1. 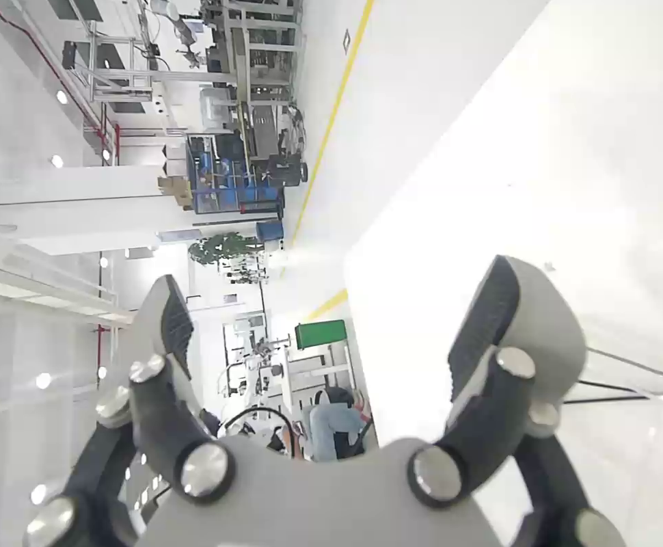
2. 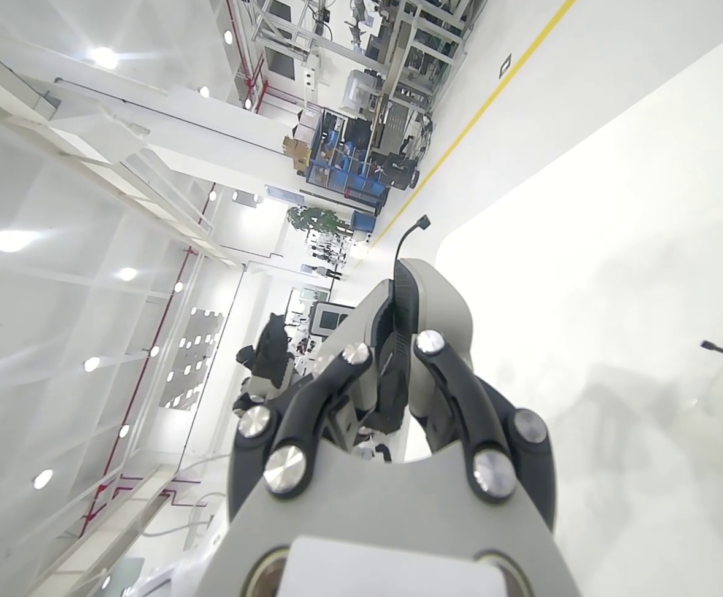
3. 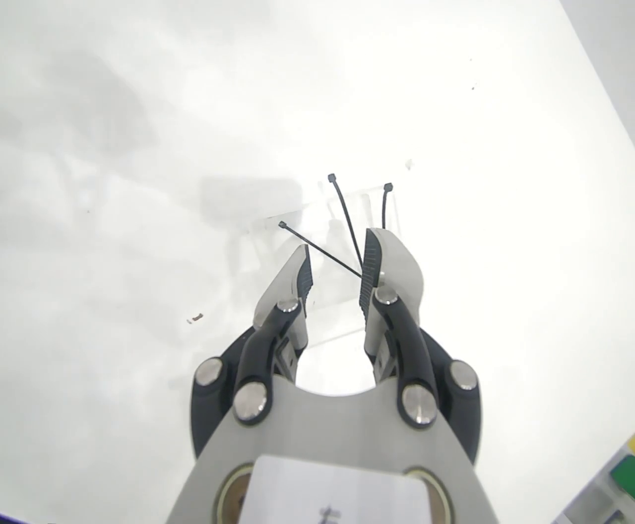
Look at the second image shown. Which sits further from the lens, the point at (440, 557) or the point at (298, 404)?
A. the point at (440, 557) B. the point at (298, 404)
B.

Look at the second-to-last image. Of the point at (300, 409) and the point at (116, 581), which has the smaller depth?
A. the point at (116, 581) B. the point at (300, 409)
B.

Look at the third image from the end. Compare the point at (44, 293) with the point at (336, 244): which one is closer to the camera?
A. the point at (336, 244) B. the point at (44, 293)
A.

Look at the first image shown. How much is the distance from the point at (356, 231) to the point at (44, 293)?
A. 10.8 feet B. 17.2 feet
B.

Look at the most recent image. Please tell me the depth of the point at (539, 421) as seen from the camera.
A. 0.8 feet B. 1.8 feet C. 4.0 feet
A.

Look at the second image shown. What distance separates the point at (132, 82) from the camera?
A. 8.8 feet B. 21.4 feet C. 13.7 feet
C.

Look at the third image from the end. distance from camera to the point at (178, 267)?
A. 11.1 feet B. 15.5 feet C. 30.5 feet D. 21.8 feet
D.

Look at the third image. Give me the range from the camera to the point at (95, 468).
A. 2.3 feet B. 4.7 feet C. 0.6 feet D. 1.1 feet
C.

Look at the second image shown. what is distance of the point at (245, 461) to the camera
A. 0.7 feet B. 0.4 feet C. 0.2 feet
C.

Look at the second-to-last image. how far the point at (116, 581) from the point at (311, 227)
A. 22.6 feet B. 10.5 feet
A.

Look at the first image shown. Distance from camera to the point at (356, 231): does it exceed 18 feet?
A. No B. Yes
A.

